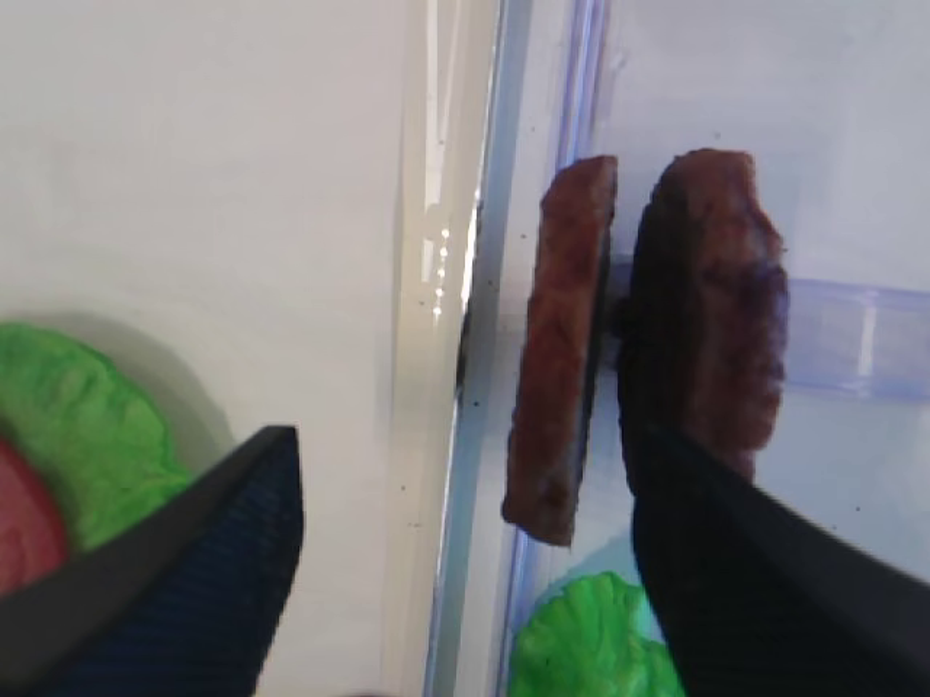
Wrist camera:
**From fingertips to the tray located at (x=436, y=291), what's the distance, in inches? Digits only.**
4.1

